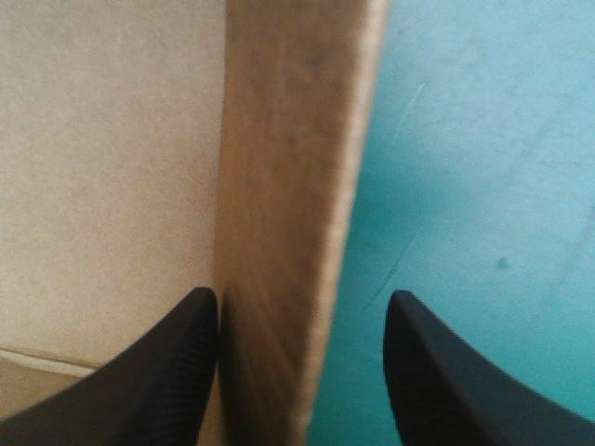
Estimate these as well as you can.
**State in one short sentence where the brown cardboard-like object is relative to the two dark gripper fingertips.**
The edge of the brown cardboard-like object is between the two dark gripper fingertips.

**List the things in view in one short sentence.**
A brown cardboard-like object, a teal surface and two dark gripper fingertips are in view.

**Can you tell how far pixel 62,67 is from the camera in m?**
0.156 m

**Compute the norm of the vector from pixel 201,87 to the spot at 483,186. Give it in m.**
0.100 m

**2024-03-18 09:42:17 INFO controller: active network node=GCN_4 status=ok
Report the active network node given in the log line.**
GCN_4

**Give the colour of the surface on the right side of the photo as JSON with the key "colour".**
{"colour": "teal"}

**What's the distance from my viewpoint to the spot at 483,186 in m?**
0.154 m

